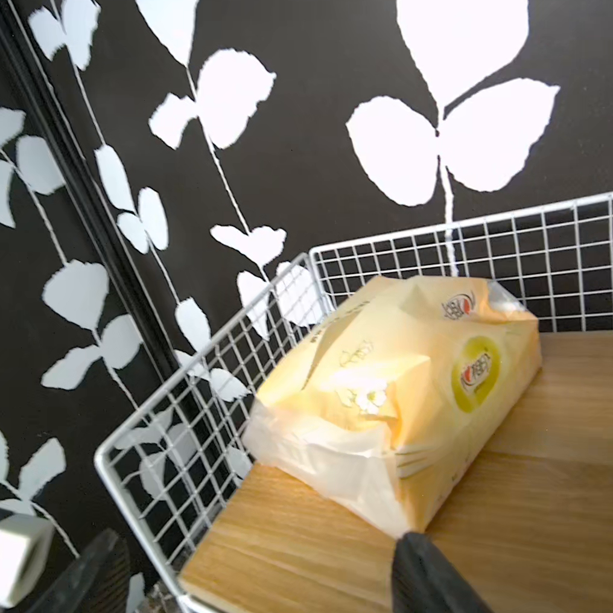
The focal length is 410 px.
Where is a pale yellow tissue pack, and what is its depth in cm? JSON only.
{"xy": [387, 399], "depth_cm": 15.7}
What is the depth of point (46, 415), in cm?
61.3
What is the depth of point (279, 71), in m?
0.35
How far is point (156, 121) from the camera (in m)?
0.48
